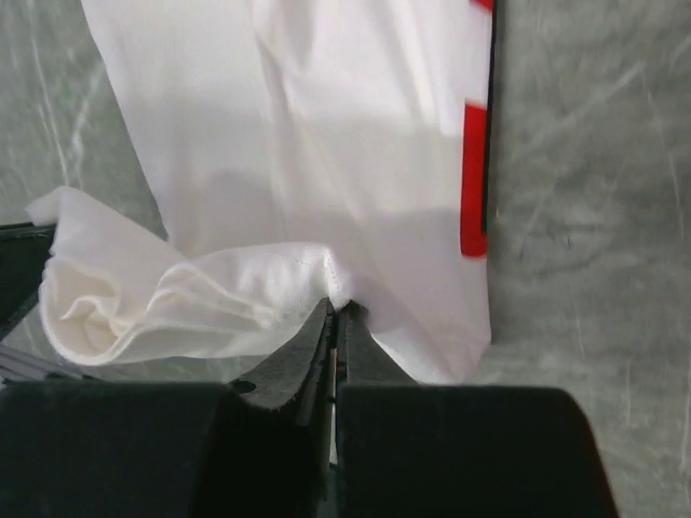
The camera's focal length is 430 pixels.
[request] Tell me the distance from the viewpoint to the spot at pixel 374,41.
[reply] 0.187m
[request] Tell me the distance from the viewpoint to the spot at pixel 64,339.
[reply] 0.187m
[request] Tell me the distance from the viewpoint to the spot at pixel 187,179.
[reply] 0.282m
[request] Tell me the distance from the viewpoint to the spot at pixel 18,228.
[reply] 0.196m
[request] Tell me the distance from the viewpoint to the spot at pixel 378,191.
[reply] 0.218m
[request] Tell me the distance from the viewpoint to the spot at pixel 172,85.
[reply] 0.254m
